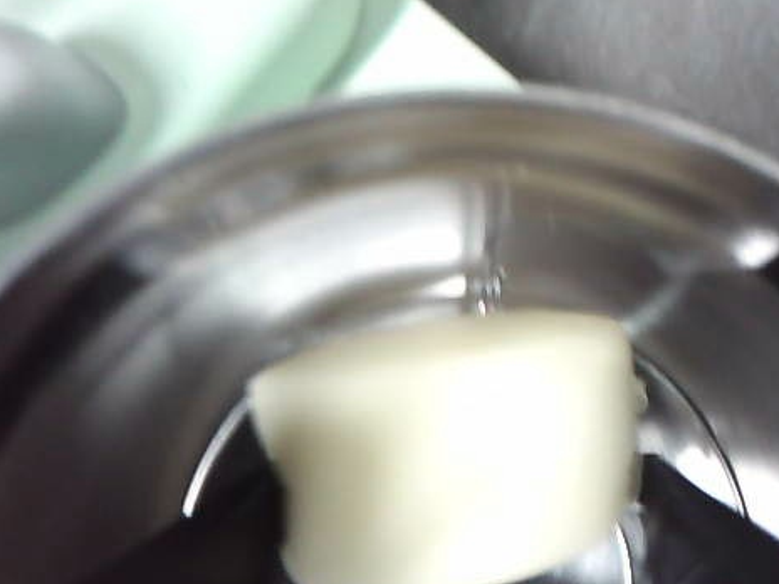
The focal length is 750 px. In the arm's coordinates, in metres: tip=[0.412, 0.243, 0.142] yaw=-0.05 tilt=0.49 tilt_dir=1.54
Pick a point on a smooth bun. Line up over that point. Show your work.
Smooth bun: at (450, 455)
Where the gripper would land: (467, 482)
Offset right in the picture ≈ -0.003 m
Offset up in the picture ≈ 0.006 m
Picture right, in the arm's axes = (cos(yaw), sin(yaw)) = (cos(-0.05), sin(-0.05)) = (0.999, -0.050)
Picture up, in the arm's axes = (-sin(yaw), cos(yaw)) = (0.050, 0.999)
Move = offset right * picture right + offset up * picture up = -0.003 * (0.999, -0.050) + 0.006 * (0.050, 0.999) = (-0.003, 0.006) m
Target = tip + move = (0.412, 0.243) + (-0.003, 0.006) = (0.409, 0.249) m
Length of the move = sqrt((-0.003)^2 + 0.006^2) = 0.007 m
Lined up to begin with (within 0.02 m)? 0.007 < 0.02, so yes
